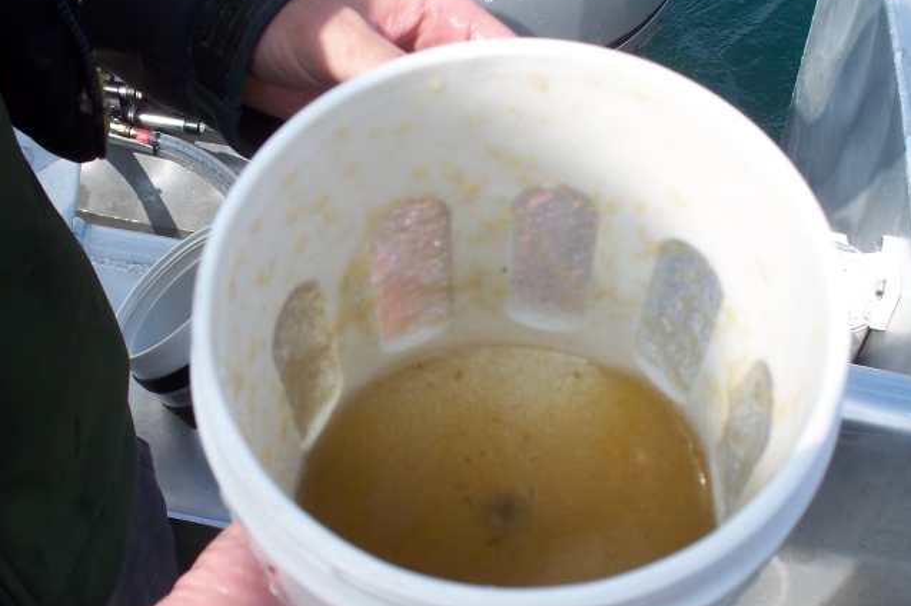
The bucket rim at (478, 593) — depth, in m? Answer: 0.252 metres
